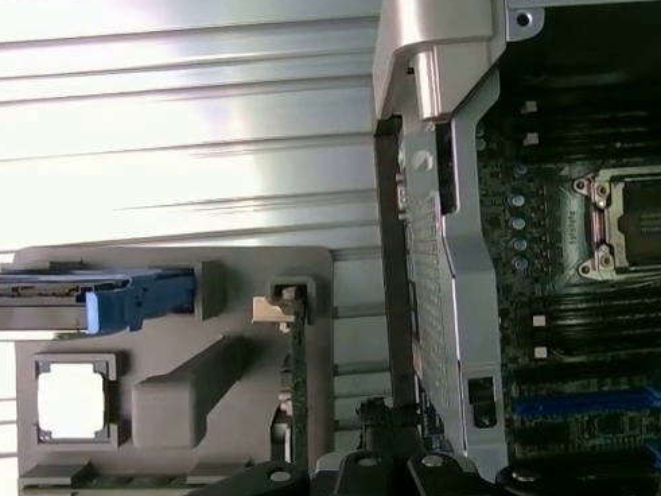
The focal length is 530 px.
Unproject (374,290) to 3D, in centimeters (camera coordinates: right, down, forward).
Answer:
(3.1, 3.0, 36.7)

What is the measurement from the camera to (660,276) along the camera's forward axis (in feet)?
1.108

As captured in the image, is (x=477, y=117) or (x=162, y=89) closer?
(x=477, y=117)

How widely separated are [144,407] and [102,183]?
20.5cm

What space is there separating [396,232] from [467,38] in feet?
0.540

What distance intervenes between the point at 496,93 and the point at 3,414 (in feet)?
1.265

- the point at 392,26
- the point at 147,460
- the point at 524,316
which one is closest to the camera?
the point at 392,26

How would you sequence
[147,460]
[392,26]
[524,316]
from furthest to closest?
[147,460], [524,316], [392,26]

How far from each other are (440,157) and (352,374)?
201 mm

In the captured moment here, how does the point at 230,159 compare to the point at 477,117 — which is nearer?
the point at 477,117

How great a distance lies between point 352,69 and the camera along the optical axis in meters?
0.368

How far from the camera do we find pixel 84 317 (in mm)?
219

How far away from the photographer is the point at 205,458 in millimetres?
365

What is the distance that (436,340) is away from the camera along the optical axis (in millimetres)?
248

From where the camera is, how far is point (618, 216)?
33.8 cm

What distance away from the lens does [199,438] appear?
0.759ft

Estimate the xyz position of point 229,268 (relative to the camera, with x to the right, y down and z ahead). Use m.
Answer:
(-0.069, 0.015, 0.368)

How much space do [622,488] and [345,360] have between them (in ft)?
0.678

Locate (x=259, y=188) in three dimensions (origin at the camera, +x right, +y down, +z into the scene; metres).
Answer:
(-0.049, -0.041, 0.372)

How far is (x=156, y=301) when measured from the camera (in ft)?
0.878

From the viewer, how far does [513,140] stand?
0.341 m

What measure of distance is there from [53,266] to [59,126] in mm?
106
